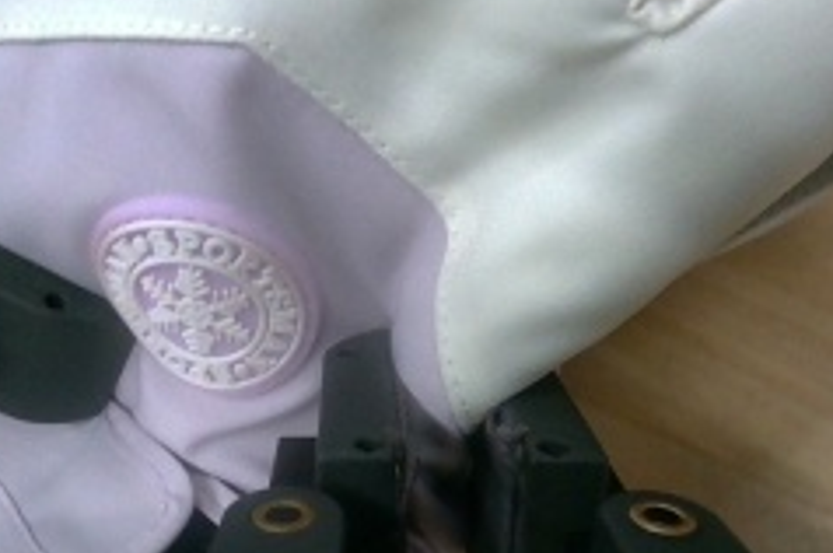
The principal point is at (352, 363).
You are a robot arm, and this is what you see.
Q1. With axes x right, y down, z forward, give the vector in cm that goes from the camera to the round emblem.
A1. [-1.7, -0.8, 8.5]

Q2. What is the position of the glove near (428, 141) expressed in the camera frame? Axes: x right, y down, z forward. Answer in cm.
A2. [0.8, -2.2, 7.6]

